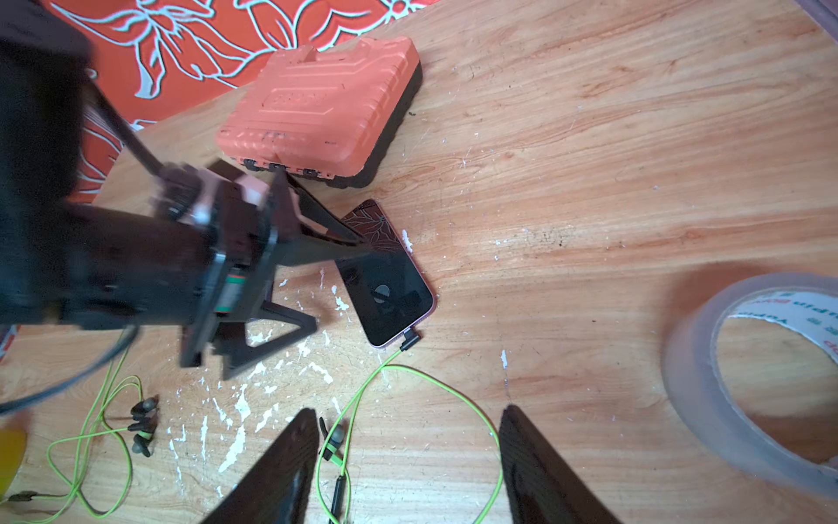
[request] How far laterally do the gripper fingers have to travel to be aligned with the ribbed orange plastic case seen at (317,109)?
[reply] 4.6 inches to the left
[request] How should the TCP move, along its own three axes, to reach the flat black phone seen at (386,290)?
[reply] 1.0 inches to the left, then 2.6 inches down, then 6.9 inches forward
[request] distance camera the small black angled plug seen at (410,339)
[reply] 10.1 inches
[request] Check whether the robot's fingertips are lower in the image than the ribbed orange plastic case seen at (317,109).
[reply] yes
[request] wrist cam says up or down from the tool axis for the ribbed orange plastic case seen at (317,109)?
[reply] up
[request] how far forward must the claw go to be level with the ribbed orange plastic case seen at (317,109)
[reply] 13.1 inches
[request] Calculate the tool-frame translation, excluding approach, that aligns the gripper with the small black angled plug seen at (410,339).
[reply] 0.1 inches to the left, then 3.5 inches down
